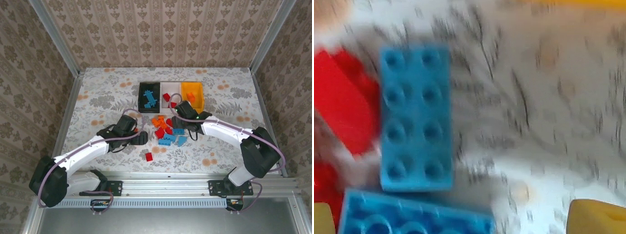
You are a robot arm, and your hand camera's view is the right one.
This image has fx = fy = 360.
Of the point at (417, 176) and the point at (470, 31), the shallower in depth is the point at (417, 176).
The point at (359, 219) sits 15.4 cm from the camera.
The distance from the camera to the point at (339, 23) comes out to 17.8 cm.
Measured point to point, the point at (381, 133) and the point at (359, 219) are 3.8 cm apart.
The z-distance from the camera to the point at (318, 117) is 17.6 cm.
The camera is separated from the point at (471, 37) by 17.7 cm.
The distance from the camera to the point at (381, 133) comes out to 15.4 cm.
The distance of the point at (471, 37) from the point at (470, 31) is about 0.3 cm.
